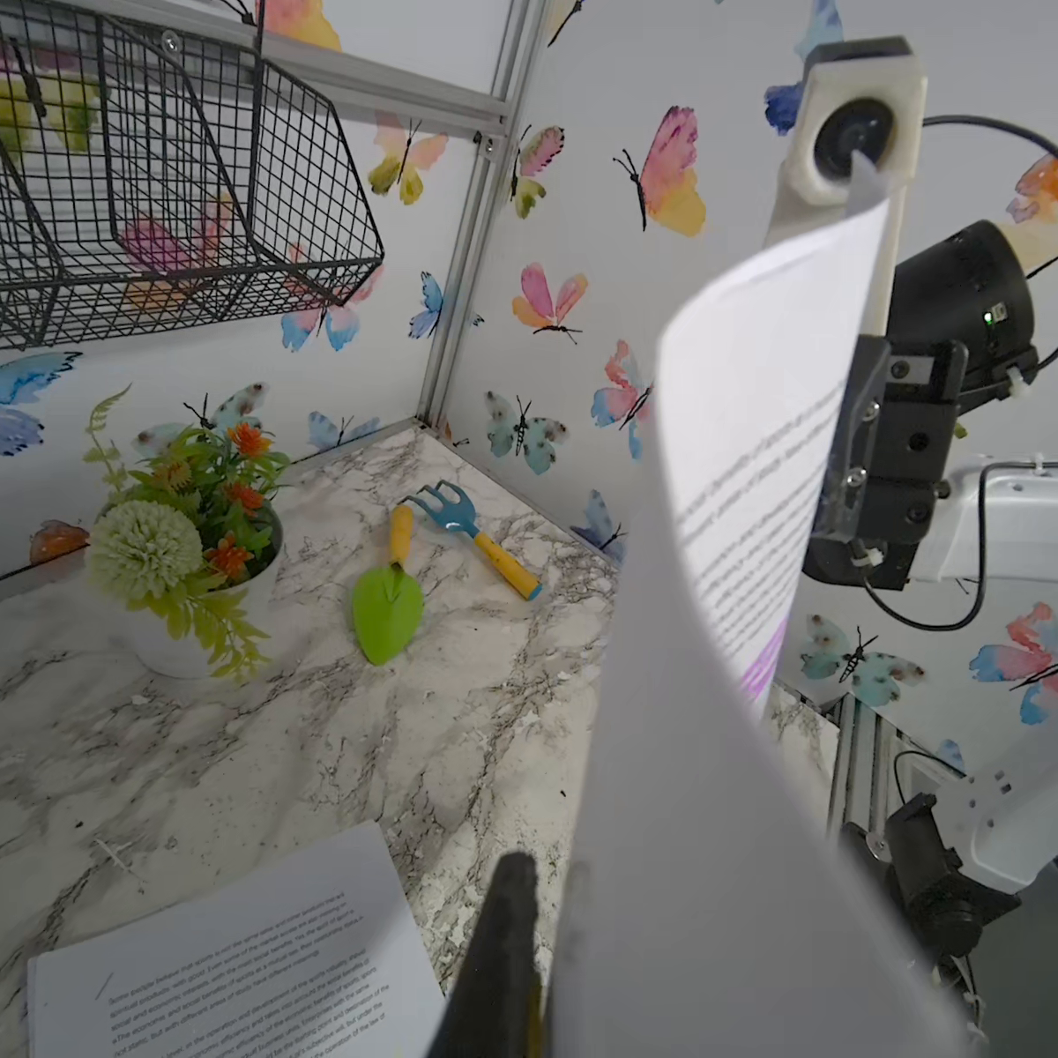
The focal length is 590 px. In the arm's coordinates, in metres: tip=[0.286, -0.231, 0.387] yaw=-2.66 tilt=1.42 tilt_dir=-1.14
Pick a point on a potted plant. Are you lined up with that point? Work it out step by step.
Potted plant: at (186, 538)
Going straight down, the gripper lands at: (538, 875)
Gap right in the picture ≈ -0.179 m
Gap up in the picture ≈ 0.274 m
Picture right, in the arm's axes = (cos(yaw), sin(yaw)) = (cos(-2.66), sin(-2.66)) = (-0.886, -0.463)
Picture up, in the arm's axes = (-sin(yaw), cos(yaw)) = (0.463, -0.886)
Move = gap right × picture right + gap up × picture up = -0.179 × (-0.886, -0.463) + 0.274 × (0.463, -0.886) = (0.285, -0.160) m
New position = tip + move = (0.286, -0.231) + (0.285, -0.160) = (0.571, -0.391) m
Length of the move = √(0.285² + (-0.160)²) = 0.327 m
Lined up (within 0.02 m)? 0.327 ≥ 0.02, so no
